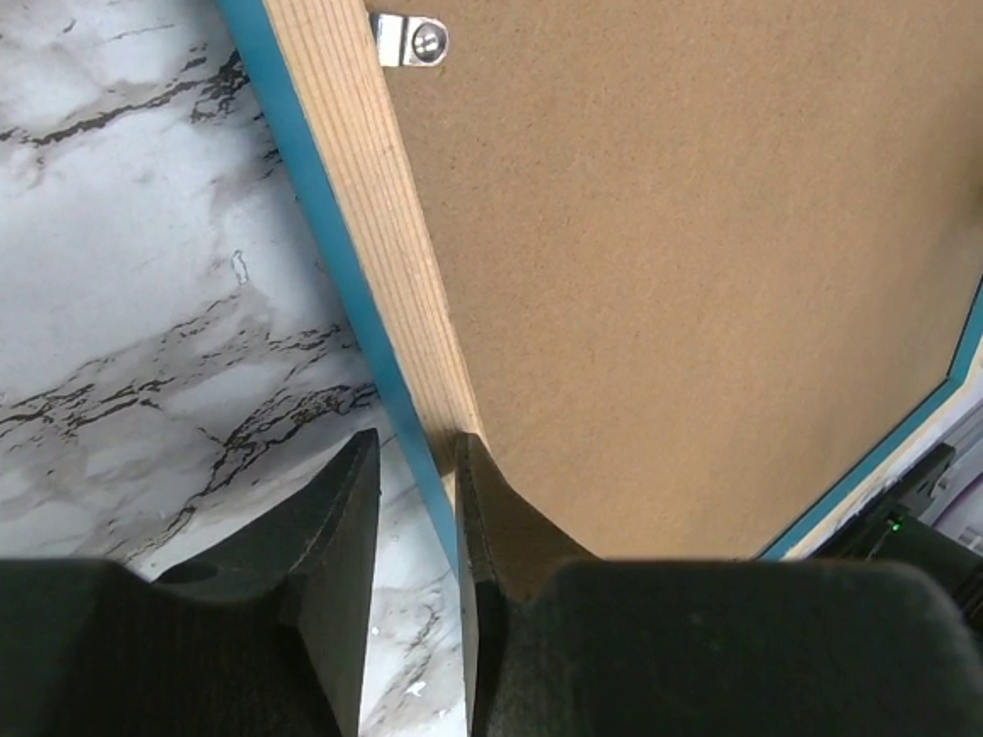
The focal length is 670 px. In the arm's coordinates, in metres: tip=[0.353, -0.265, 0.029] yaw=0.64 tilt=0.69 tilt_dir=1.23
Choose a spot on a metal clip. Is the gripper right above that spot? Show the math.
Metal clip: pixel (408, 39)
Spot straight below the gripper: (407, 440)
Error right in the picture ≈ 0.002 m
Error up in the picture ≈ 0.082 m
Picture right, in the arm's axes = (cos(yaw), sin(yaw)) = (cos(0.64), sin(0.64)) = (0.802, 0.597)
Picture up, in the arm's axes = (-sin(yaw), cos(yaw)) = (-0.597, 0.802)
Move = error right * picture right + error up * picture up = 0.002 * (0.802, 0.597) + 0.082 * (-0.597, 0.802) = (-0.047, 0.067) m
Target = tip + move = (0.353, -0.265) + (-0.047, 0.067) = (0.306, -0.198) m
Length of the move = sqrt((-0.047)^2 + 0.067^2) = 0.082 m
Lined up (within 0.02 m)? 0.082 >= 0.02, so no
